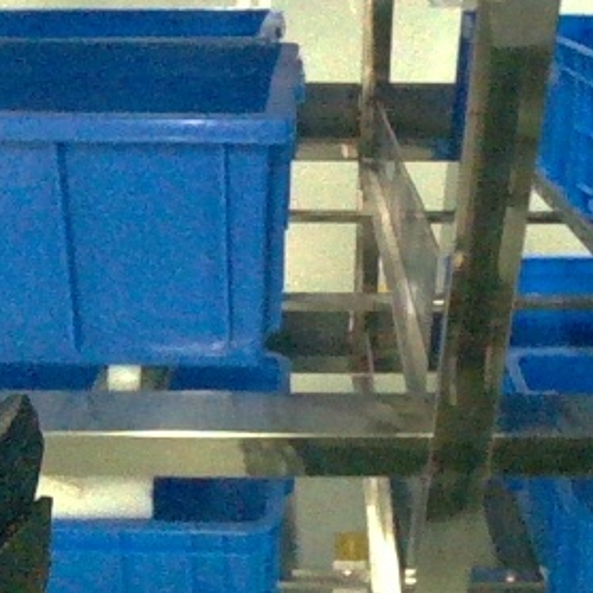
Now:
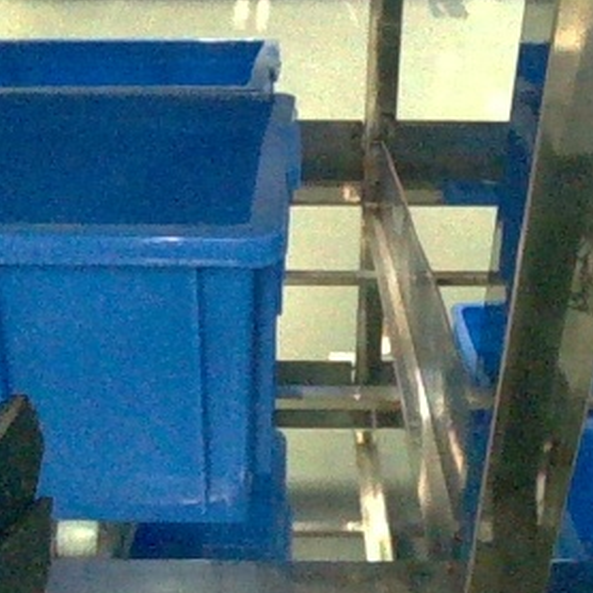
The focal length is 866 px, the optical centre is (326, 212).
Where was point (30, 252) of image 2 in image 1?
[95, 131]
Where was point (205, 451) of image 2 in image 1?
[228, 303]
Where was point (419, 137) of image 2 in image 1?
[411, 98]
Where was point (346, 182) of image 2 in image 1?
[345, 139]
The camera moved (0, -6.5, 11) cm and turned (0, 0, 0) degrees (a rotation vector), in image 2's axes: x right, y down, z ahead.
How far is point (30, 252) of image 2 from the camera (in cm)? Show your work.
Same point in image 1: (95, 131)
Lens distortion: small
Corrected for the turn = (95, 131) rotated by (0, 0, 0) degrees = (95, 131)
Shift in y = 131 - 252 = -121 px
Pixels from centre = 131 - 212 = -81 px
Depth = (focal length * move down - pixels from centre * move ahead) / shift = (866 * (-6.5) - (-81) * 11) / (-121) = (-5629 - (-891)) / (-121) = -4738 / (-121) = 39.2 cm
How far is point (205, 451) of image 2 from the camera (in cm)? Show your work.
Same point in image 1: (228, 303)
Lens distortion: small
Corrected for the turn = (228, 303) rotated by (0, 0, 0) degrees = (228, 303)
Shift in y = 303 - 451 = -148 px
Pixels from centre = 303 - 212 = 91 px
Depth = (focal length * move down - pixels from centre * move ahead) / shift = (866 * (-6.5) - 91 * 11) / (-148) = (-5629 - 1001) / (-148) = -6630 / (-148) = 44.8 cm
